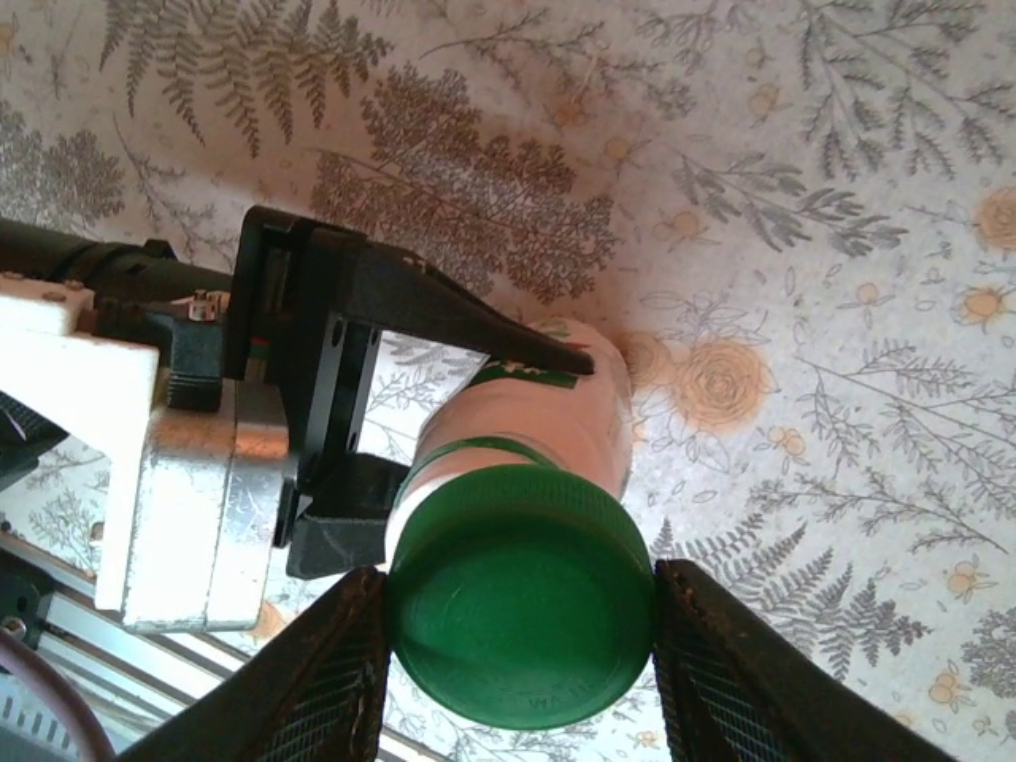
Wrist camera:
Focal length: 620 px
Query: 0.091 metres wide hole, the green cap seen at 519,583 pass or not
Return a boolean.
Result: true
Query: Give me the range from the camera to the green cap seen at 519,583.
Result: 8.8 centimetres
